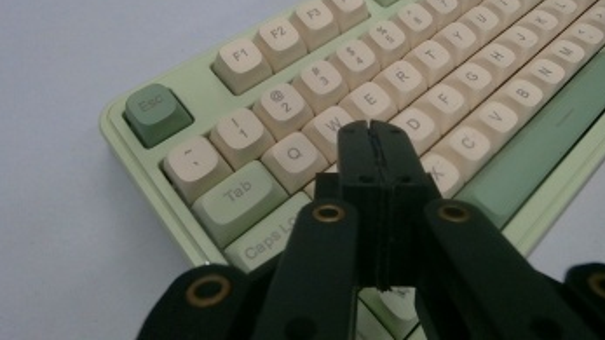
Input: If you cut the photo vertically between the long green space bar and the green Esc key at pixel (157, 112), would the green Esc key at pixel (157, 112) be on the right-hand piece?
Output: no
Input: In the image, which direction should the long green space bar be nudged to increase its distance from the green Esc key at pixel (157, 112), left or right?
Output: right
